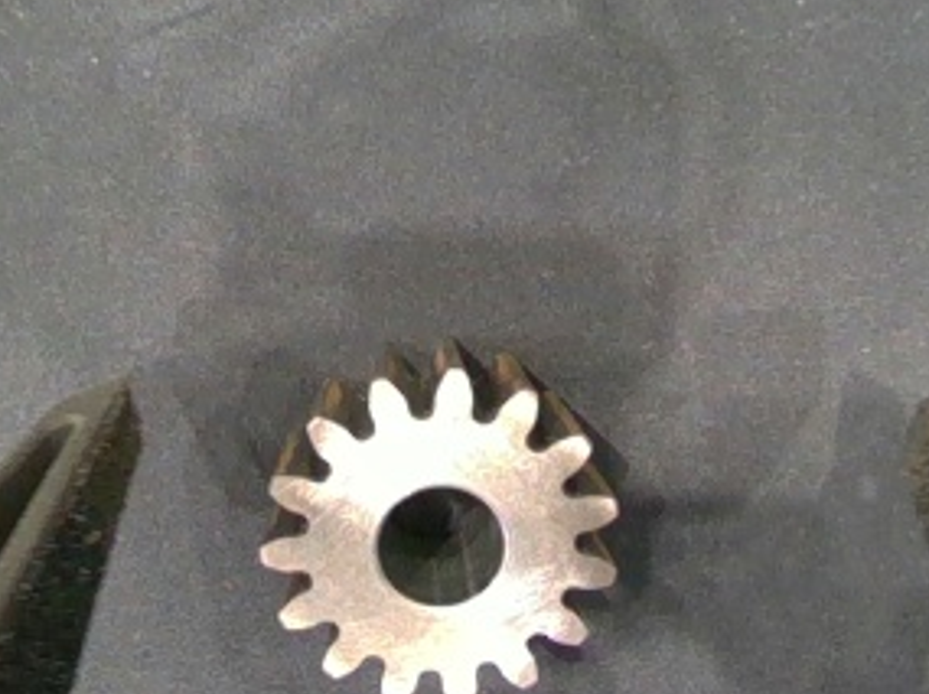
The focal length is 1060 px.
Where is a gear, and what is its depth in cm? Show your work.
Pixel: (438, 539)
Endpoints: (297, 575), (597, 475)
Size in the image = sqrt((597 - 297)^2 + (575 - 475)^2) = 316 px
True size: about 3.8 cm
Depth = focal length * true size / size in the image = 1060 * 3.8 / 316 = 12.7 cm
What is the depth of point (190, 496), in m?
0.15
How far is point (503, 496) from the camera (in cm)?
12.4
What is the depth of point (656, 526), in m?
0.15
